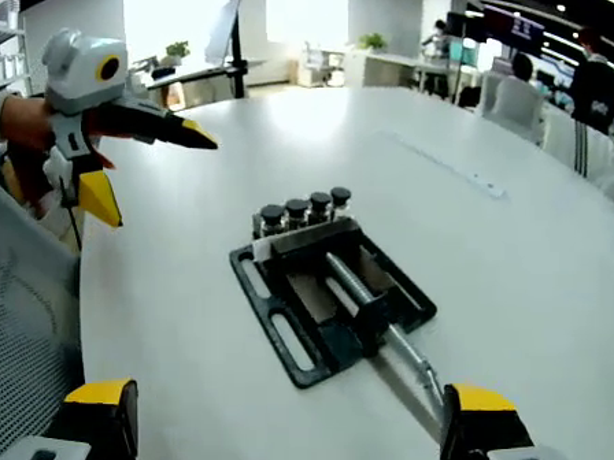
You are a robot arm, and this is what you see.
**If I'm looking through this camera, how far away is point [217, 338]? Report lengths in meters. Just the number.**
0.207

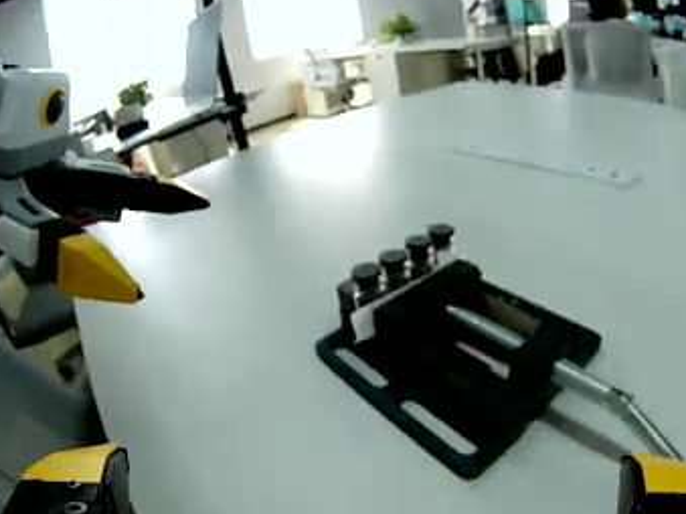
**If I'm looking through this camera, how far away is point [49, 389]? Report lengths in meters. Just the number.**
0.272

